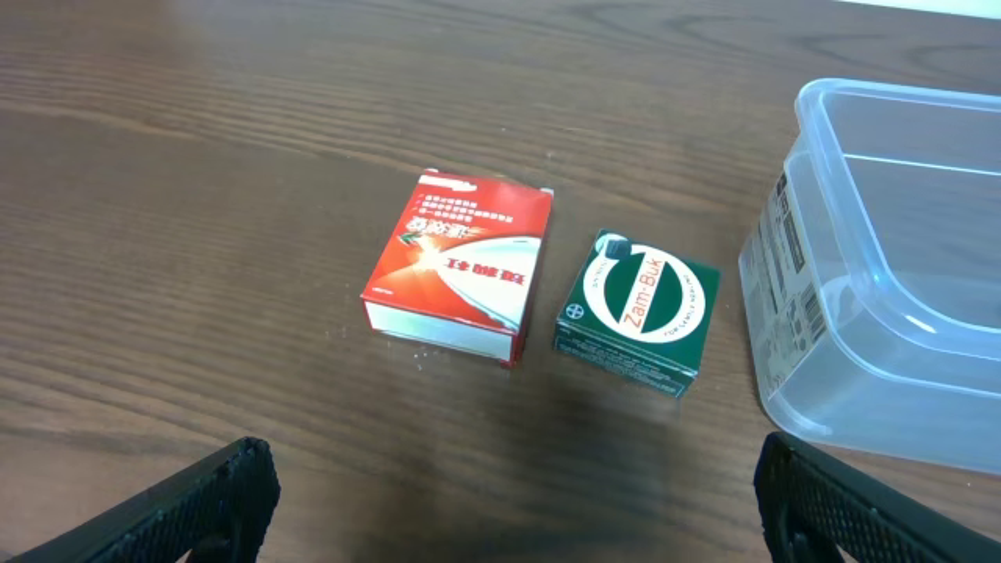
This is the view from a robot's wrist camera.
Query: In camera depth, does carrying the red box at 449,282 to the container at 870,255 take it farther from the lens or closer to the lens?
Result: closer
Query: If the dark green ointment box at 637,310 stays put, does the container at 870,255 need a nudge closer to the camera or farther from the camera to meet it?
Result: farther
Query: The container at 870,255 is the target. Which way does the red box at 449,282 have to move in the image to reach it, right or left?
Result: right
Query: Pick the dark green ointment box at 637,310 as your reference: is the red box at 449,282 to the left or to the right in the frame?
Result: left
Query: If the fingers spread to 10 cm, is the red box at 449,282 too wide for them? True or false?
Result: false
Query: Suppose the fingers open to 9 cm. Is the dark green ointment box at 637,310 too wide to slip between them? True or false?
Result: false
